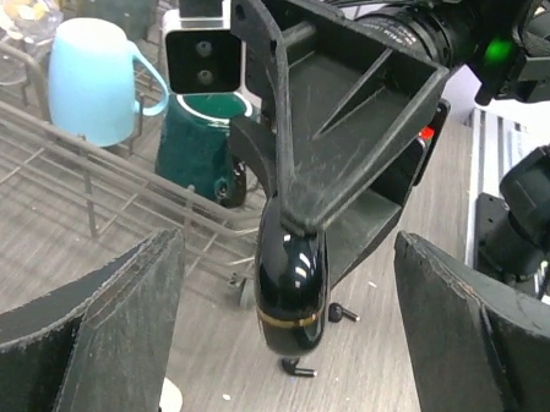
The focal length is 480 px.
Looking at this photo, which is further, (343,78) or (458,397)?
(343,78)

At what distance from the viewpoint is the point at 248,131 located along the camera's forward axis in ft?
0.803

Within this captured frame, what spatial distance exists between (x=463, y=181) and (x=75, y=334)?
62.9 cm

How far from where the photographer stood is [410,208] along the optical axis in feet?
1.909

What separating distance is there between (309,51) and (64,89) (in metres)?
0.333

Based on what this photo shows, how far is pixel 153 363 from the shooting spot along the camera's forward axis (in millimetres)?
122

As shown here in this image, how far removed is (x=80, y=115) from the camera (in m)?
0.462

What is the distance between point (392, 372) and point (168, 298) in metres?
0.352

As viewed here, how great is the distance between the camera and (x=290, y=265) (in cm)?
13.7

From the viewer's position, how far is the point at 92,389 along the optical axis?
0.284ft

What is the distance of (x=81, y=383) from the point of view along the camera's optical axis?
82mm

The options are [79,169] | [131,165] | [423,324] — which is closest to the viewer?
[423,324]

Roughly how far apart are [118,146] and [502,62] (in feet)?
1.301

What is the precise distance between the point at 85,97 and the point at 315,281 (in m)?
0.383

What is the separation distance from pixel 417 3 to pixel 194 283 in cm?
31.9

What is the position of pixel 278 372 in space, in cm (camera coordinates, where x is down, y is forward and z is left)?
(14.1, 41.7, -0.3)

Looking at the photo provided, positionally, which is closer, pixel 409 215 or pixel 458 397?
pixel 458 397

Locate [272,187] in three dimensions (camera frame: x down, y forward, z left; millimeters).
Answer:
(-9, 219, 1)

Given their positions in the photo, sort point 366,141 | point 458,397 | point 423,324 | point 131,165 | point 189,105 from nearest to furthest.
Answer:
point 458,397 → point 423,324 → point 366,141 → point 131,165 → point 189,105

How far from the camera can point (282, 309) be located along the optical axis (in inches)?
5.47

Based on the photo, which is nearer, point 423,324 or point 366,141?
point 423,324

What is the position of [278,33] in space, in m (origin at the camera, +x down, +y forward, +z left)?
(-0.067, 0.183, -0.001)

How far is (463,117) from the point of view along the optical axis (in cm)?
77.0
